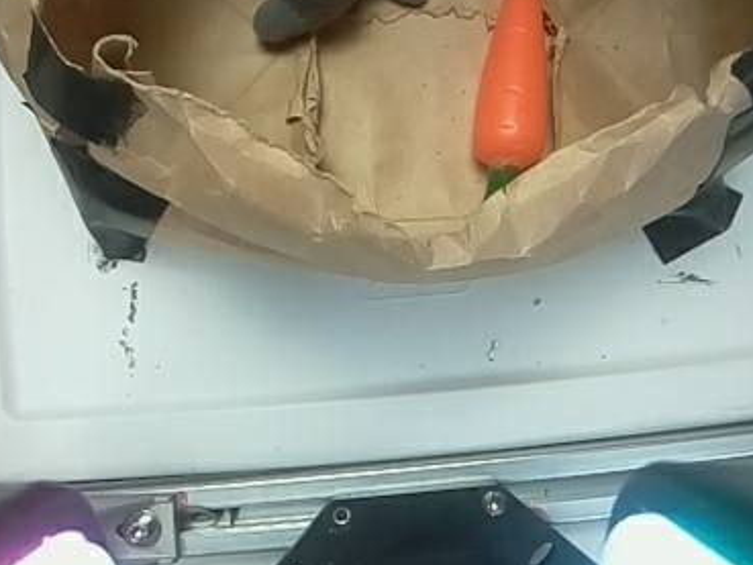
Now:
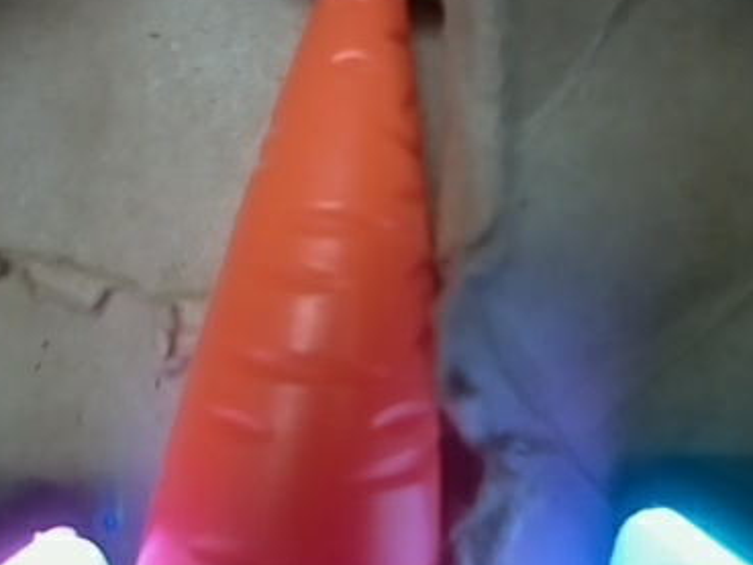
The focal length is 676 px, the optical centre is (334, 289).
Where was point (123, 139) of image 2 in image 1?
out of view
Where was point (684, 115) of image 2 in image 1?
out of view
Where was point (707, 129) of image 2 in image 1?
out of view
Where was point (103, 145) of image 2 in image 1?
out of view
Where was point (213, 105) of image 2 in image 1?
out of view
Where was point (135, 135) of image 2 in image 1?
out of view
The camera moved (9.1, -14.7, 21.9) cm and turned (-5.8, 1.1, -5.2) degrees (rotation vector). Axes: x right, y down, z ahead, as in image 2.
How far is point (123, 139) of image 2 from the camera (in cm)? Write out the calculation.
In image 1: out of view, so can't triangulate
Estimated depth ≈ 6.5 cm
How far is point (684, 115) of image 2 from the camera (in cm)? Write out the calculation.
In image 1: out of view, so can't triangulate
Estimated depth ≈ 5.6 cm
